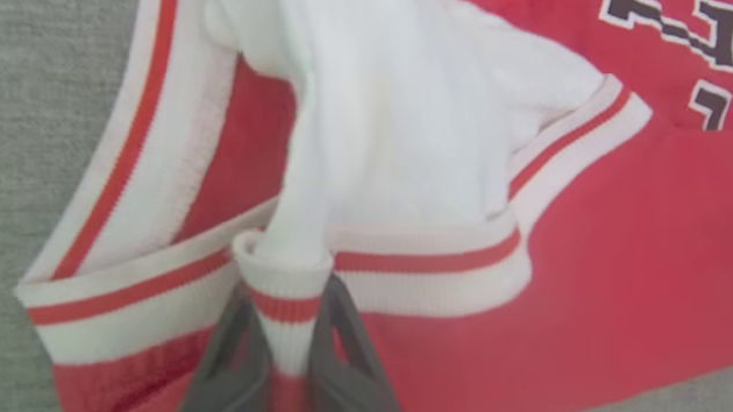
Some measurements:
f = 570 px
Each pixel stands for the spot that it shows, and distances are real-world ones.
1. How far do you reckon the point at x=258, y=281 is from the point at x=561, y=304?
roughly 108 mm
2. Distance of the point at x=200, y=170 from the lens?
roughly 122 mm
3. What depth does the camera see the point at x=659, y=354 at?
roughly 186 mm
